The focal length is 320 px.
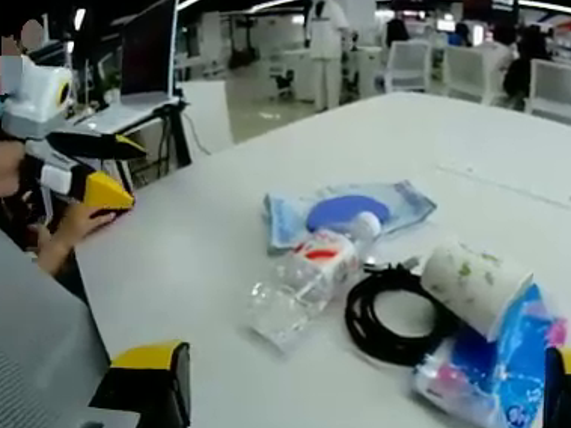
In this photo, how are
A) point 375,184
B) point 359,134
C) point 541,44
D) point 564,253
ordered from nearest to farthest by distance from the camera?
1. point 564,253
2. point 375,184
3. point 359,134
4. point 541,44

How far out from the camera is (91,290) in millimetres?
378

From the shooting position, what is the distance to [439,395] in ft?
0.600

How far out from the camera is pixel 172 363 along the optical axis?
9.2 cm

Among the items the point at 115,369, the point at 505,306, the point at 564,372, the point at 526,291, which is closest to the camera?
the point at 564,372

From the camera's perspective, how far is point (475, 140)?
0.613 meters

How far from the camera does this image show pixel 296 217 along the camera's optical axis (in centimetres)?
43.2

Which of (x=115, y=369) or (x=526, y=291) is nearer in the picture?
(x=115, y=369)

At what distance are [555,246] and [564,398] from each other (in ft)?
1.182

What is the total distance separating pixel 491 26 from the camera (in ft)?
7.665

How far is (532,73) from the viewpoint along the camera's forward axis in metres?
1.532

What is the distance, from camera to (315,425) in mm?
203

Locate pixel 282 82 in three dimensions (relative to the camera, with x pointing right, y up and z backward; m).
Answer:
(-0.114, 2.015, -4.635)

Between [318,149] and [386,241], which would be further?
[318,149]

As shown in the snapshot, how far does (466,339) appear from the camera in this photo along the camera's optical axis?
220mm

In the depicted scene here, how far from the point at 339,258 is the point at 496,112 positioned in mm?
877

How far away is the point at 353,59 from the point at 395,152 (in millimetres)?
3343

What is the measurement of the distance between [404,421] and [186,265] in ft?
1.011

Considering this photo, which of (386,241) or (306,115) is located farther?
(306,115)

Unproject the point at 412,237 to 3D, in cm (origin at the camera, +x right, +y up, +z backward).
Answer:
(15.6, -3.0, -37.2)

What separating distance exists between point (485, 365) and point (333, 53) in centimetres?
365.7

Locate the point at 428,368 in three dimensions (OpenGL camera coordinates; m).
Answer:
(0.106, -0.124, -0.211)

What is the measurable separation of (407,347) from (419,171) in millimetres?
371
